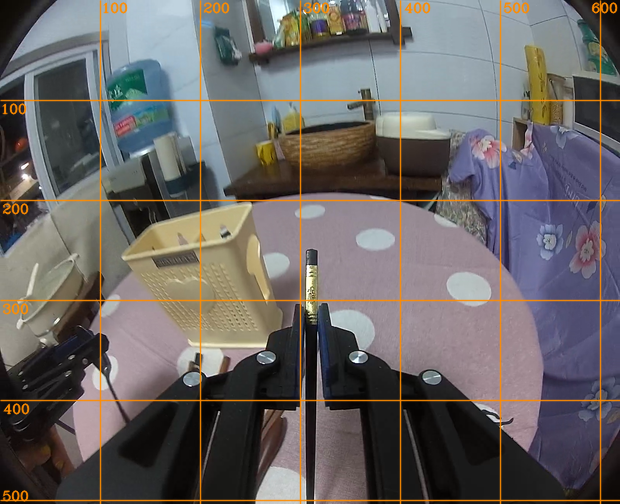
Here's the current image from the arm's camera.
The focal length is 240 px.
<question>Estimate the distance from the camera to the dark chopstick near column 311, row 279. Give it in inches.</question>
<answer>5.2</answer>
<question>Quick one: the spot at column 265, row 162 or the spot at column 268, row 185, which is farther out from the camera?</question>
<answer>spot at column 265, row 162</answer>
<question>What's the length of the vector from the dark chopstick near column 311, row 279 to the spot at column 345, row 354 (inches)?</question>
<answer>2.3</answer>
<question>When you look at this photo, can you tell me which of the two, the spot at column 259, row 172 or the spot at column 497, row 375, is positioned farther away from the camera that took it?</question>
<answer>spot at column 259, row 172</answer>
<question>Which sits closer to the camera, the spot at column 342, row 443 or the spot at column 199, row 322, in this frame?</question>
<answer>spot at column 342, row 443</answer>
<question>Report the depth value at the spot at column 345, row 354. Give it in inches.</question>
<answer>3.1</answer>
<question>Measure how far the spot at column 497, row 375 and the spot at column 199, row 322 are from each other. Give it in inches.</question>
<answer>13.4</answer>
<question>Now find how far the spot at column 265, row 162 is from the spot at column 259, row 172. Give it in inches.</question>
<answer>5.2</answer>
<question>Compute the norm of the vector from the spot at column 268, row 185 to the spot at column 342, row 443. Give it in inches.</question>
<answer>31.2</answer>
